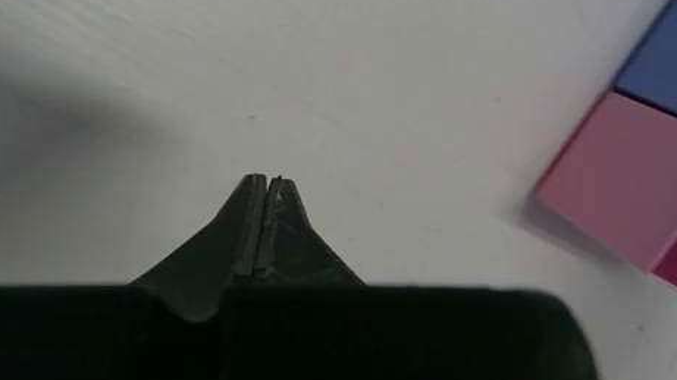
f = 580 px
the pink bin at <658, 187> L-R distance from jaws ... 18.3 centimetres to the right
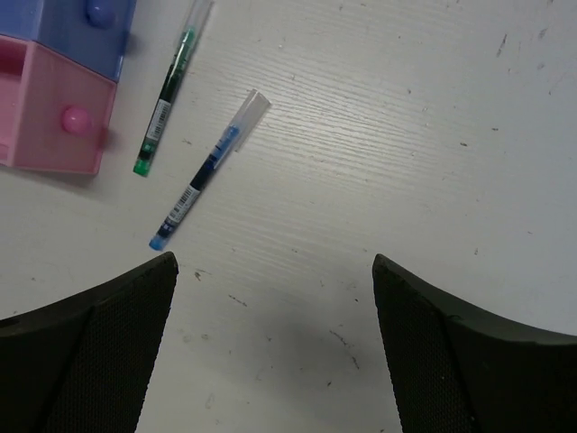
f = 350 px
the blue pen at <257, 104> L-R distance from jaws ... 1.8 centimetres to the left
